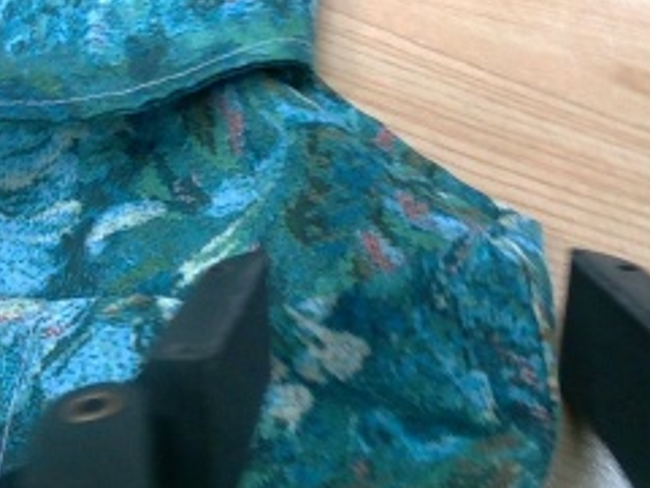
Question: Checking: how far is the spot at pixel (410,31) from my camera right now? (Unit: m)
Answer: 0.150 m

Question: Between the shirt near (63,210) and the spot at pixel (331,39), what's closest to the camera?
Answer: The shirt near (63,210)

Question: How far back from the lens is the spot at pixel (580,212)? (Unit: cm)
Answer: 12.0 cm

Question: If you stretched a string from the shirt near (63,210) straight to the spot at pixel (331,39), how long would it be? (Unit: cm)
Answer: 7.7 cm

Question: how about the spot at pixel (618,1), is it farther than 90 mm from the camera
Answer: Yes

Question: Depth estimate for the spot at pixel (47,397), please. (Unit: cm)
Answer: 10.1 cm

